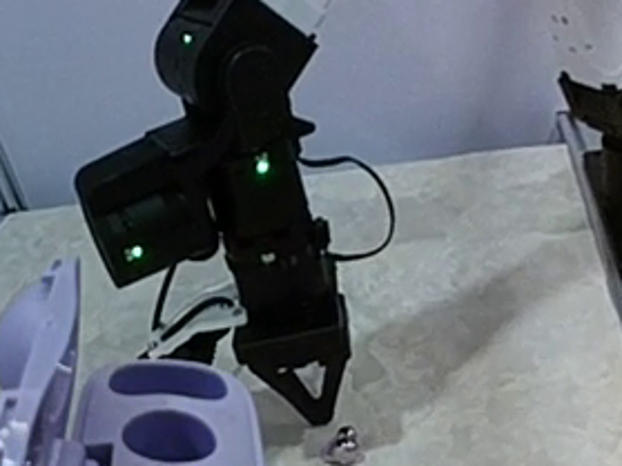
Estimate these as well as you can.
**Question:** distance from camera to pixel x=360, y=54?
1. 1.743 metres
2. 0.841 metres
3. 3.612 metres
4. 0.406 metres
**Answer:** 2

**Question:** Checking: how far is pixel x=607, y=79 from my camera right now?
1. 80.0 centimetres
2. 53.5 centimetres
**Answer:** 2

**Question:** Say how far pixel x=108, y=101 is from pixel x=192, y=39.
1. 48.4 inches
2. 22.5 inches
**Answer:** 2

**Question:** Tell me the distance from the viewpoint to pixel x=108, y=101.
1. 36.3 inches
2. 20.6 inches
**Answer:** 1

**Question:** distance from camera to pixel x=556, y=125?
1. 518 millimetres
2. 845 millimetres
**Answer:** 2

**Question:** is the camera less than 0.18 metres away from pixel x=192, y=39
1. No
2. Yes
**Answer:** 1

